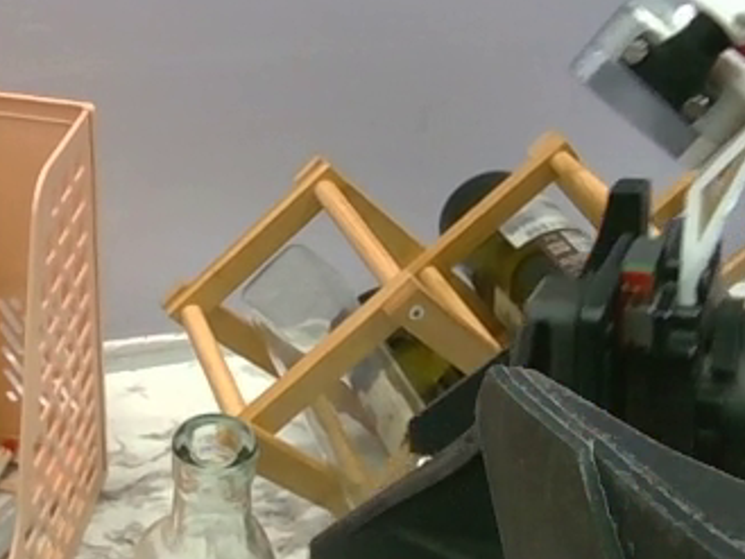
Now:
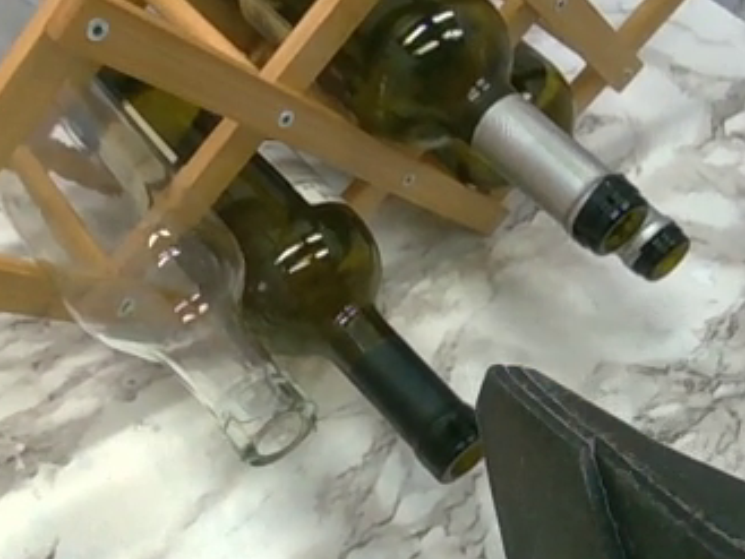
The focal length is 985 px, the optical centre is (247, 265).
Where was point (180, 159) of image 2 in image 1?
[424, 404]
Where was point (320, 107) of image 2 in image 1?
hidden
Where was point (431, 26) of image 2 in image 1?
hidden
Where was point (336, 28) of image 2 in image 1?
hidden
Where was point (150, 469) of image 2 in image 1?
out of view
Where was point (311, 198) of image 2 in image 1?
hidden
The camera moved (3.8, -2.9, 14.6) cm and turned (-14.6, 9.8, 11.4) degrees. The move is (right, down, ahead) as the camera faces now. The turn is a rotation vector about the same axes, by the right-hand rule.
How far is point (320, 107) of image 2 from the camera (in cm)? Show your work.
Match in image 1: hidden, so can't triangulate
Depth by eye ≈ 39.9 cm
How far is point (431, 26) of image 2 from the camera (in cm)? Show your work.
Match in image 1: hidden, so can't triangulate
Depth by eye ≈ 40.0 cm
